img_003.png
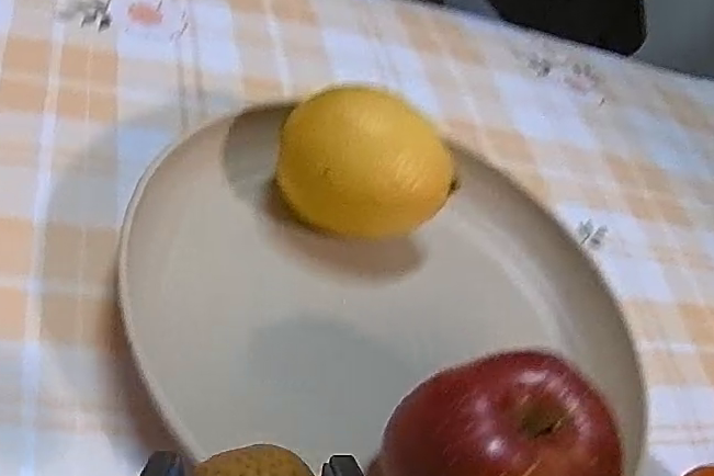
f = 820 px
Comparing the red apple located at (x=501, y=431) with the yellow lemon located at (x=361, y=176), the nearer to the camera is the red apple.
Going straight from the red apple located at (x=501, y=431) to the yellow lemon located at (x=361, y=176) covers 4.2 inches.
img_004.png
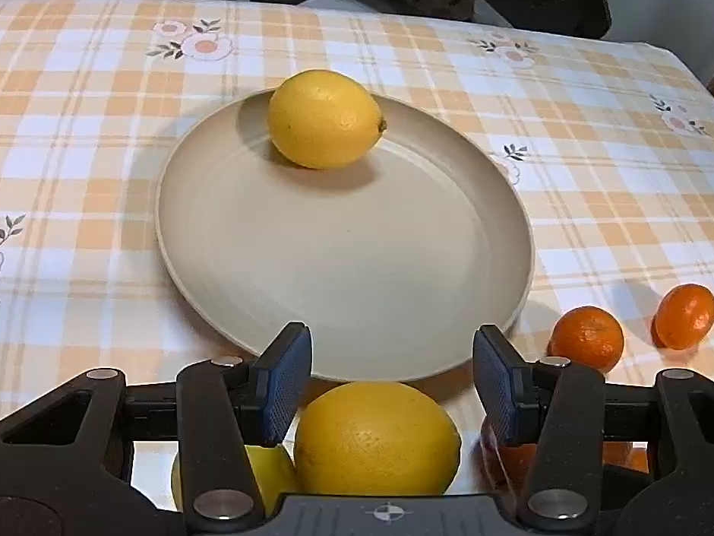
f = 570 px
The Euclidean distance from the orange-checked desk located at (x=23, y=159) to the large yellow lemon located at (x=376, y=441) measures 10.1 inches.
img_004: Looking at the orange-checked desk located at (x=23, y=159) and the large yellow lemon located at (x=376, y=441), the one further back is the orange-checked desk.
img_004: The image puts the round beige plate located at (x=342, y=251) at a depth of 11.6 inches.
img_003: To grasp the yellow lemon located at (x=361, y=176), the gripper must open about 2.6 inches.
